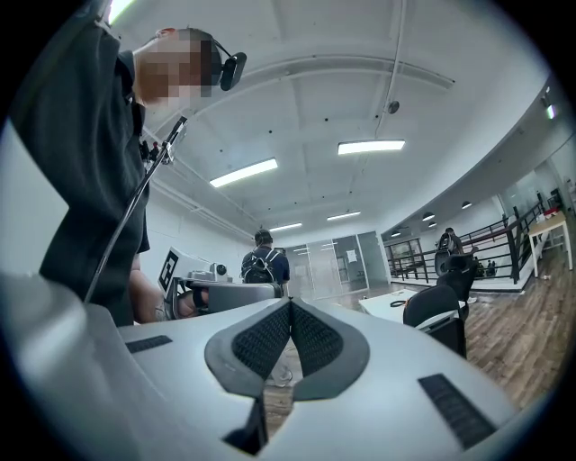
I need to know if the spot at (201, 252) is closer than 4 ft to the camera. no
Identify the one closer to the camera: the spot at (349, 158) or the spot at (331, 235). the spot at (349, 158)
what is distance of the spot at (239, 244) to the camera ~15.6 ft
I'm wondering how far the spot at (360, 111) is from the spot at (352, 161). ~4.7 ft
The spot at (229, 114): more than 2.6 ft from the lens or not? yes
